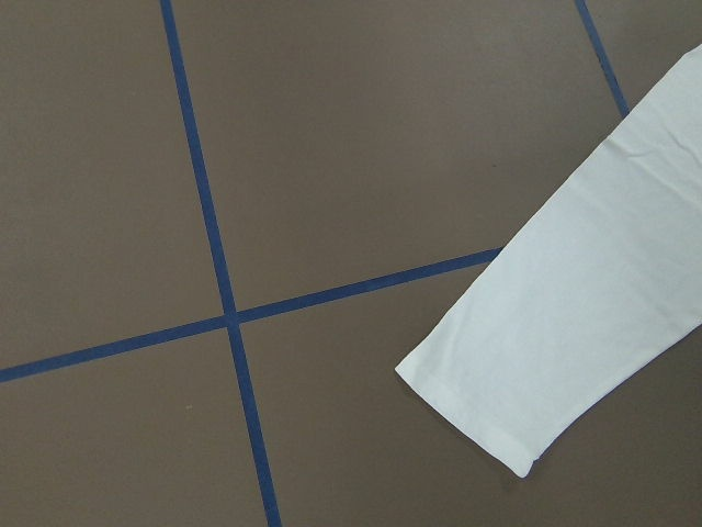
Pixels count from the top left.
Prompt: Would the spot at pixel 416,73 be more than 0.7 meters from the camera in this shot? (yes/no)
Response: No.

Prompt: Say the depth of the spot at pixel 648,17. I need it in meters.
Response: 0.515 meters.

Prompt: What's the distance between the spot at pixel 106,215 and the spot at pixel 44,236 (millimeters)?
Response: 53 millimeters.

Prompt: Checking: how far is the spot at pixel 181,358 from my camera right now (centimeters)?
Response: 41.0 centimeters.

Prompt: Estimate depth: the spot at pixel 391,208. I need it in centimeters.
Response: 45.1 centimeters.

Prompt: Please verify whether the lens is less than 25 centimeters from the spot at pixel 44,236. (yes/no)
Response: No.

